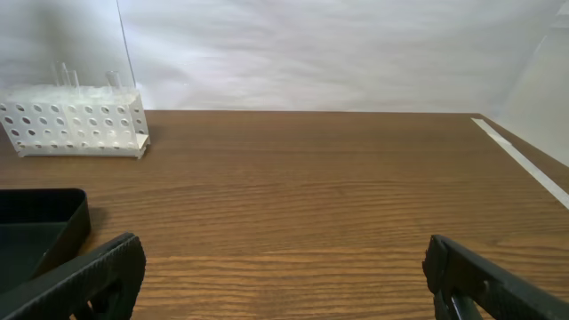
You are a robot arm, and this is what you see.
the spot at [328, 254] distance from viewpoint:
0.314 metres.
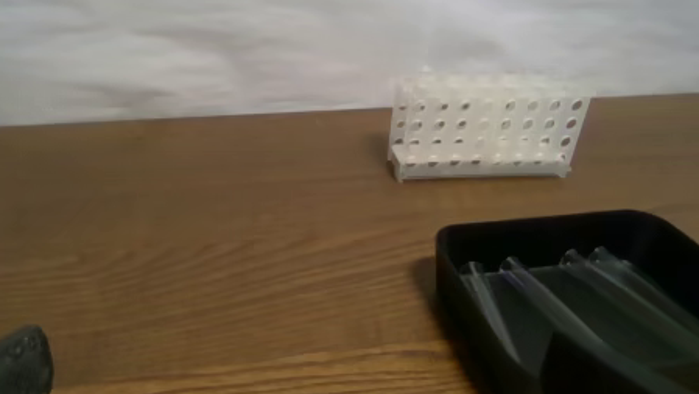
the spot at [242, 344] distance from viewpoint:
0.318 metres.
